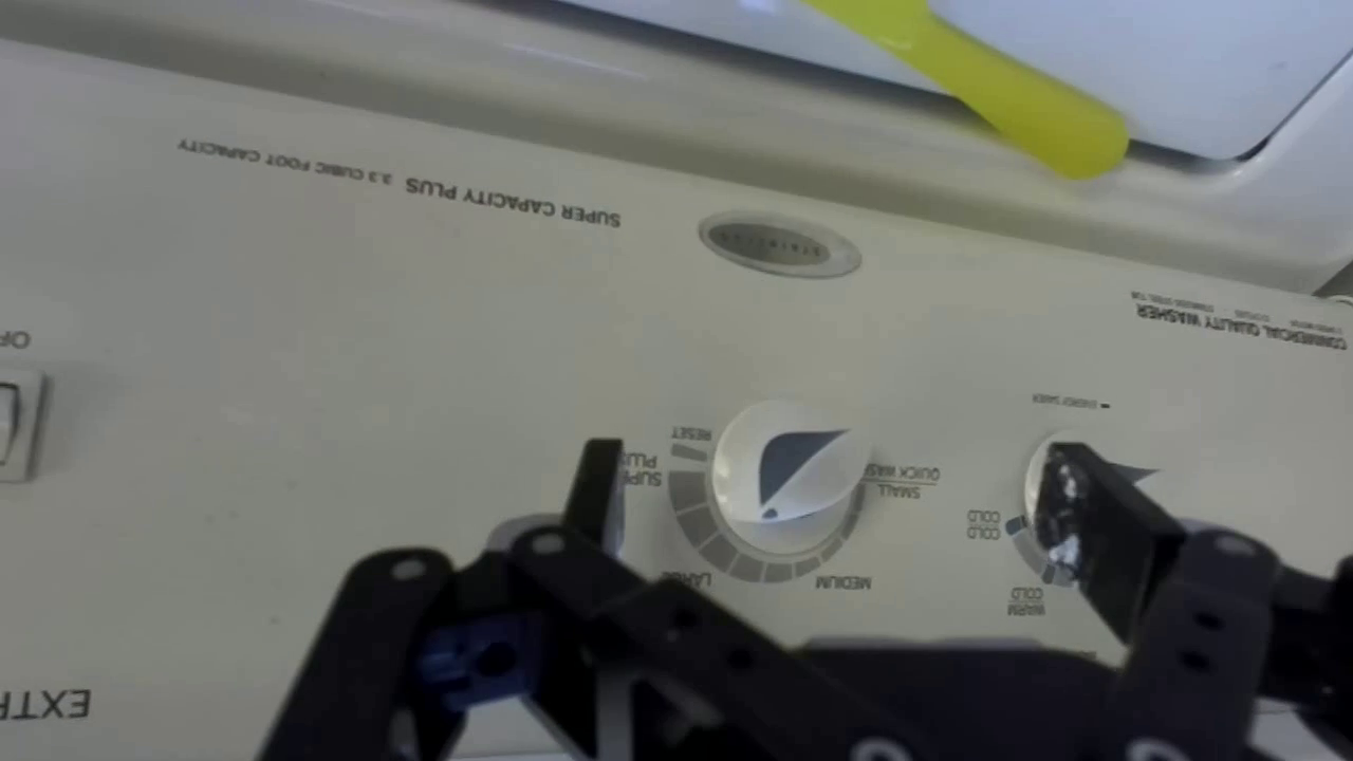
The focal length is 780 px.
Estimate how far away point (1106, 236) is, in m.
0.28
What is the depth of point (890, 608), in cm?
20.8
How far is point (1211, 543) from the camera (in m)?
0.12
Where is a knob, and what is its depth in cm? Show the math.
Position in the image: (791, 458)
Opposite edges: (710, 476), (868, 441)
Size in the image = √((868 - 710)² + (476 - 441)²) = 162 px
Real size ≈ 3.9 cm
Depth = focal length · real size / size in the image = 780 · 3.9 / 162 = 18.8 cm
